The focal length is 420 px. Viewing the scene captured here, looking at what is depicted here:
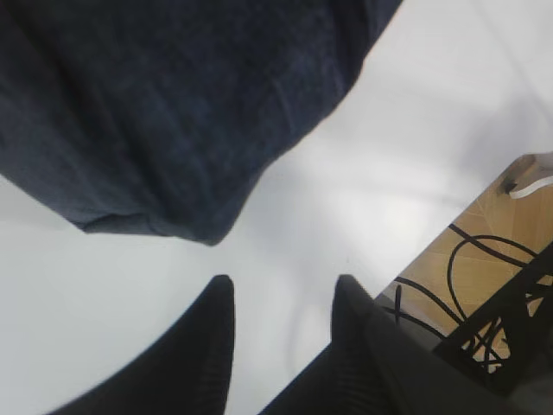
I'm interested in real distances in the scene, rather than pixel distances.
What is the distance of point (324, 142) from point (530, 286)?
0.994 ft

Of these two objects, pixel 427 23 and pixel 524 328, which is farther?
pixel 524 328

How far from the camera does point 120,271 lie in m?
0.225

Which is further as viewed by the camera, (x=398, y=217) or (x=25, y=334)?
(x=398, y=217)

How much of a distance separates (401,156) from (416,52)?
0.075 metres

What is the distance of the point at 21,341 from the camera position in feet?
0.678

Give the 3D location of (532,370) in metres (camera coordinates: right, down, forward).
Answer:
(0.255, 0.176, 0.426)

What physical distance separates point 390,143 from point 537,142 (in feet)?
0.542

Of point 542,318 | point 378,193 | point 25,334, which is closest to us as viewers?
point 25,334

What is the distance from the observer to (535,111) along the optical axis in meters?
0.370

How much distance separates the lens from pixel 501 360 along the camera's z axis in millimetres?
462

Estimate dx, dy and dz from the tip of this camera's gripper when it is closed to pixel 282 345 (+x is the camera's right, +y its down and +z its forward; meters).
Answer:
(0.001, 0.061, 0.151)

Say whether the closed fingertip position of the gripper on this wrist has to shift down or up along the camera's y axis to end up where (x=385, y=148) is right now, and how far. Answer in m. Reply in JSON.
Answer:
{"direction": "up", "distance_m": 0.067}

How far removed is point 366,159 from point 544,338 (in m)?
0.282

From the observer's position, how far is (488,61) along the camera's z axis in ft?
1.117

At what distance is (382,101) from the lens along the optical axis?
29.5 centimetres

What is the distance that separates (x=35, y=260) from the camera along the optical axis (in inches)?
8.17

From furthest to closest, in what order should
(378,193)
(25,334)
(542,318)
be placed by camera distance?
(542,318), (378,193), (25,334)

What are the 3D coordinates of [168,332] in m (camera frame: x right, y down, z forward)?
(-0.022, 0.028, 0.087)

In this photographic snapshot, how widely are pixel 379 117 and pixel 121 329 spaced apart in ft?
0.686

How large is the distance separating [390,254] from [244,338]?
0.392ft

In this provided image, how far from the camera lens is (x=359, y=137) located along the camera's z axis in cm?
28.8

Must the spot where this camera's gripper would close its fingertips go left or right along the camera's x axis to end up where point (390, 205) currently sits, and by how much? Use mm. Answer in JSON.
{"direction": "right", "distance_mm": 79}

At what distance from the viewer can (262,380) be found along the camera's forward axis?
26.6 centimetres

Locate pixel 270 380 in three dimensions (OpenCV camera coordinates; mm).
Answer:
(-4, 118, 269)

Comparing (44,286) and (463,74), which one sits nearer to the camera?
(44,286)

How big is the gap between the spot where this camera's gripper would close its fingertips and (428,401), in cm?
6.0
